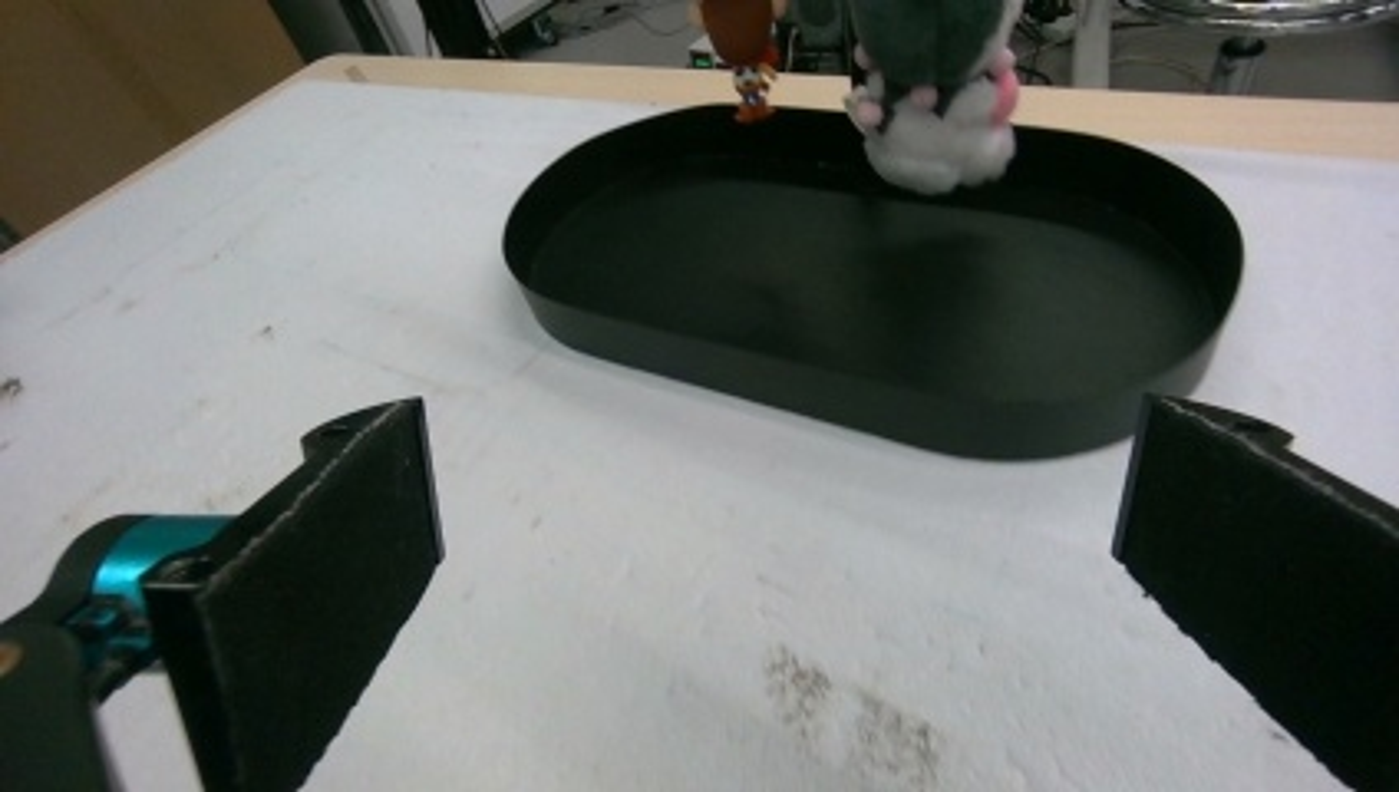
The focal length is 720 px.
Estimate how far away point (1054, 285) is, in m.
0.27
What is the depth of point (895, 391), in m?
0.23
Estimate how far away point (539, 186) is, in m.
0.36
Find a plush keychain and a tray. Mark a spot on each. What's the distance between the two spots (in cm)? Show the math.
Plush keychain: pixel (928, 107), depth ~ 25.6 cm
Tray: pixel (965, 321), depth ~ 27.3 cm
Offset across the image ~ 7.7 cm
Depth offset = 27.3 - 25.6 = 1.7 cm
Straight-line distance = sqrt(offset across the image**2 + depth offset**2) = sqrt(7.7**2 + 1.7**2) = 7.9 cm
